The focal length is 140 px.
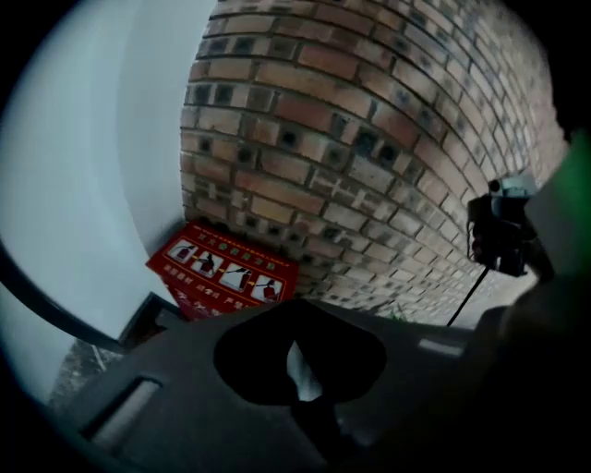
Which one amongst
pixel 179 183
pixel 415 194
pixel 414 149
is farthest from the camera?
pixel 179 183

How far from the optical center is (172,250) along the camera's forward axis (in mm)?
293

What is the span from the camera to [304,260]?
0.47 meters

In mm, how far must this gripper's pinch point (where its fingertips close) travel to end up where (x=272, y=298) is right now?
227

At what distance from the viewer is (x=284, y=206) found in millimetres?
356

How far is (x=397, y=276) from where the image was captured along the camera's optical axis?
471mm

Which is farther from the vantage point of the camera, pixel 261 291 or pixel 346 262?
pixel 346 262

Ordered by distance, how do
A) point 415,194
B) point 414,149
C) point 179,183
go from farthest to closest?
point 179,183 > point 415,194 > point 414,149

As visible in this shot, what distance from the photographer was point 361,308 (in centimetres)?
63.9

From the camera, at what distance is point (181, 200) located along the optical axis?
0.38 m

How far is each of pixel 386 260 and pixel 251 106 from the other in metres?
0.57

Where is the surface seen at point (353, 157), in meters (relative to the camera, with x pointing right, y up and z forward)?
(0.125, 0.162, 0.266)

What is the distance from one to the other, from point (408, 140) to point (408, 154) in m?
0.03

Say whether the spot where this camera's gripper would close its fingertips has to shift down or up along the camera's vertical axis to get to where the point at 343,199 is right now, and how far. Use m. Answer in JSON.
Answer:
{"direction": "up", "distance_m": 0.136}

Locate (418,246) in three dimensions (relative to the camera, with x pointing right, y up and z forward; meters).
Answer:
(0.416, -0.045, 0.376)

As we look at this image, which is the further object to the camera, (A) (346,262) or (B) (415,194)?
(A) (346,262)

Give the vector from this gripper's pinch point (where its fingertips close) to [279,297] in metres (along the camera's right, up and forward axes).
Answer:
(-0.045, -0.101, 0.201)

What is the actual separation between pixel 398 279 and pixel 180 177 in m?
0.86

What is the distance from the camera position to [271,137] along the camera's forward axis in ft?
0.85

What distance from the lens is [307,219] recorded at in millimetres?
370

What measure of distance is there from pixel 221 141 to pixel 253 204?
17.6 cm

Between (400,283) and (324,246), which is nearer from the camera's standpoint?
(324,246)

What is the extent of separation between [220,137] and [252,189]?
150 mm

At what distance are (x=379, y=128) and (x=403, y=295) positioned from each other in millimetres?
710

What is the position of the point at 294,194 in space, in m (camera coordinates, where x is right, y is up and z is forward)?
(-0.002, 0.094, 0.334)

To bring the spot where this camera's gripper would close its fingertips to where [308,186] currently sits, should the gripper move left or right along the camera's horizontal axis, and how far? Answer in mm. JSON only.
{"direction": "right", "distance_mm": 25}

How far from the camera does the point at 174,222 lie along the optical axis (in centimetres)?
37.3
